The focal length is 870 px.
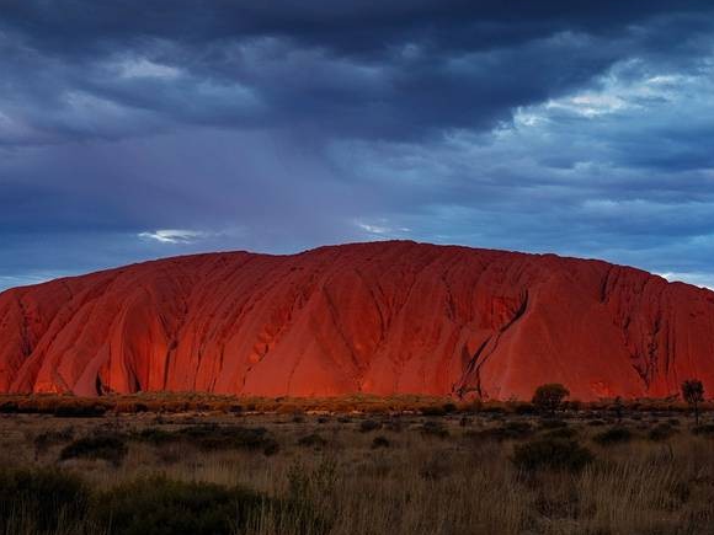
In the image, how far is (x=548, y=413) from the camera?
47.8 meters

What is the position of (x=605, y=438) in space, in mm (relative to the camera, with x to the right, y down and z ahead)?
(6337, 4384, 22443)

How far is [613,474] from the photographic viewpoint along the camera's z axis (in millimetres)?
12416

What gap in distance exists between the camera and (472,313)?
75.4 meters

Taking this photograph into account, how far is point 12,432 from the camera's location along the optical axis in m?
31.7

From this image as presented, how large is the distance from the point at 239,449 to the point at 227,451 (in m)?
1.10

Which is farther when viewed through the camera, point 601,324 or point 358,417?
point 601,324

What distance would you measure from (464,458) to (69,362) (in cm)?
6916

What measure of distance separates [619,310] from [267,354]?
3137 cm

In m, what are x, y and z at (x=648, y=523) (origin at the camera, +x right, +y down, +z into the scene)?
(3.05, 2.69, 9.23)

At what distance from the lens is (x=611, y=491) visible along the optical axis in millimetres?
10667

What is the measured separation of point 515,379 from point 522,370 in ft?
3.17

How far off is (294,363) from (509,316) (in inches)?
733

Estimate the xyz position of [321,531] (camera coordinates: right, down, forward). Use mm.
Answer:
(-277, 2087, 6914)

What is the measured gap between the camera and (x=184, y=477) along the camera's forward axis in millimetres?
10408

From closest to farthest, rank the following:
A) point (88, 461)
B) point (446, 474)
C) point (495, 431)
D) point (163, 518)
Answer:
point (163, 518) → point (446, 474) → point (88, 461) → point (495, 431)

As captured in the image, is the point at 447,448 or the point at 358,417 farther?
the point at 358,417

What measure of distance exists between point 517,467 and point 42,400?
54.0m

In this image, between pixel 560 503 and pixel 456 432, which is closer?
pixel 560 503

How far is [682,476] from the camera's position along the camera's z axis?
13272 mm

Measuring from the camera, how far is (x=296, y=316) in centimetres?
7631

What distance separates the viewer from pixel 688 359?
75.4 meters

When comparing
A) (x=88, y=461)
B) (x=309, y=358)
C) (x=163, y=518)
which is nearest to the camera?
(x=163, y=518)
